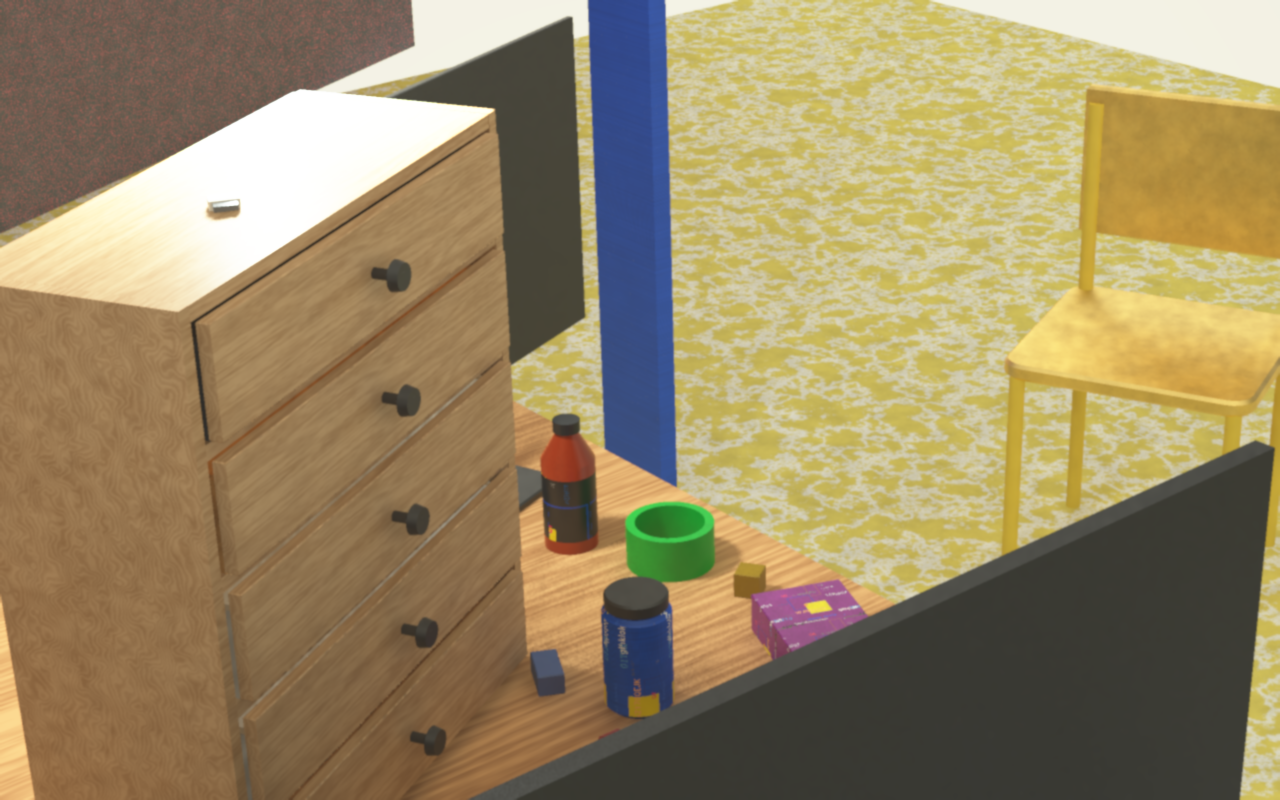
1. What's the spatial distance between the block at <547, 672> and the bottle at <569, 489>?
0.29 meters
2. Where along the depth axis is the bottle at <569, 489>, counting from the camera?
2.39 meters
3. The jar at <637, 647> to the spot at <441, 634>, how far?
0.19 meters
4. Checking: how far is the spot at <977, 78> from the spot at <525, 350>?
4.71 meters
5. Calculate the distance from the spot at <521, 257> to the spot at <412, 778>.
0.76 meters
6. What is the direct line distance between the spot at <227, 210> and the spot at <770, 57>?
5.73 meters
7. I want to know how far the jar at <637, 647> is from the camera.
2.08 meters
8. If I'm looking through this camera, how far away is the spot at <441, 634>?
2.02 meters
